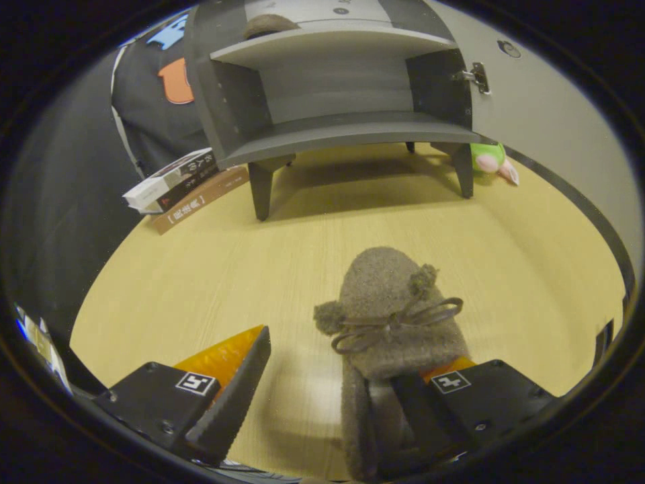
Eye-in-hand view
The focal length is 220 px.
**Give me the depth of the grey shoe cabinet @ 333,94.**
approx. 39.7 centimetres

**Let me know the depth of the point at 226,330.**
approx. 18.7 centimetres

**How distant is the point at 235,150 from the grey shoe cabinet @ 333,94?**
approx. 30.5 centimetres

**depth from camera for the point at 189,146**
approx. 64.3 centimetres

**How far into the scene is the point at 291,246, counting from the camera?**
approx. 28.9 centimetres

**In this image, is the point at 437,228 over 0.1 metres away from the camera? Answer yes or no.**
yes

